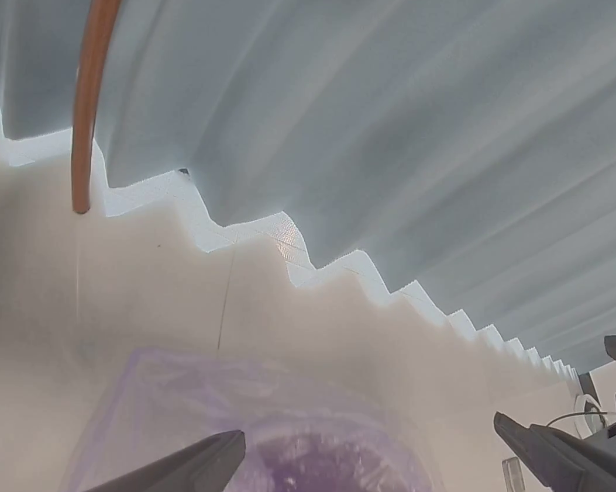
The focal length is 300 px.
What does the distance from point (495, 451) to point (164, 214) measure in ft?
3.168

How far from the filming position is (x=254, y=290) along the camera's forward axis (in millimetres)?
529

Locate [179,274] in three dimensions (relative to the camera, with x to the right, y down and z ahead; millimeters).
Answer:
(-202, 40, 471)

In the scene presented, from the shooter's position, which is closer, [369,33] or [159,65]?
[369,33]

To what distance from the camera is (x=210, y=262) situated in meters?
0.515

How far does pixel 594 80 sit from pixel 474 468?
85.0 cm

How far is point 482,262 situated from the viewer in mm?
653

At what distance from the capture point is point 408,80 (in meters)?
0.398

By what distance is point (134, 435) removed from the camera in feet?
1.008

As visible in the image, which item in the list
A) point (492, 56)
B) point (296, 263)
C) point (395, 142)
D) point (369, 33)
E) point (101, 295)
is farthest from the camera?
point (296, 263)

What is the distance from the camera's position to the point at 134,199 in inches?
19.58

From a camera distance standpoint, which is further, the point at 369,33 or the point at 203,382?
the point at 203,382

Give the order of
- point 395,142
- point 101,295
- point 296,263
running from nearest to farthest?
point 101,295 < point 395,142 < point 296,263

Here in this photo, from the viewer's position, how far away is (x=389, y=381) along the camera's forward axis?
1.859 feet

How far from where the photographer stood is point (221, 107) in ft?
1.460

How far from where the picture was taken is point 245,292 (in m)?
0.517

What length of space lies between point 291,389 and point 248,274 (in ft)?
0.685

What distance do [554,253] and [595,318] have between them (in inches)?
25.93

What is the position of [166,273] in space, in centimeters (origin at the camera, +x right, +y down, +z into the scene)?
(-21.9, 3.7, 46.1)

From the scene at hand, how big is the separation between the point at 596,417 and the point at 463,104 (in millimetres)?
1998

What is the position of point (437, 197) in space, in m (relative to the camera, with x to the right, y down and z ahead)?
(0.250, -0.102, 0.561)

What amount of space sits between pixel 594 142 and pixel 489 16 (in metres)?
0.273

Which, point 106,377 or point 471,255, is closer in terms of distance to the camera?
point 106,377
